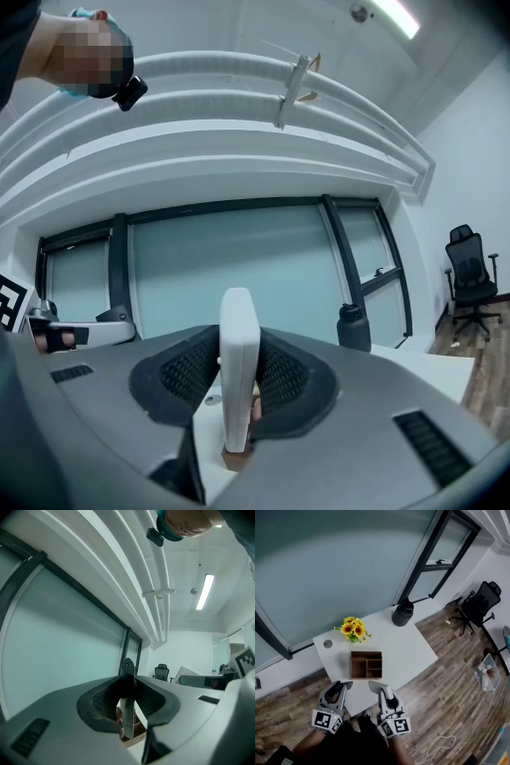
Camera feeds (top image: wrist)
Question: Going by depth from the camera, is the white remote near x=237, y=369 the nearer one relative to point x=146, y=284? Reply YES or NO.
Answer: YES

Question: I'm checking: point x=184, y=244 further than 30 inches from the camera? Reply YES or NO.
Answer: YES

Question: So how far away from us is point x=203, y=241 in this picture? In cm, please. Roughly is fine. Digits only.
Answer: 99

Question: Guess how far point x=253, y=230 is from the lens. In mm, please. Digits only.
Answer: 1100

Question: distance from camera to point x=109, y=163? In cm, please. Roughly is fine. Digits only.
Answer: 60

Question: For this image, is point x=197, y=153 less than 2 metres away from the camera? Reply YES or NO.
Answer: YES

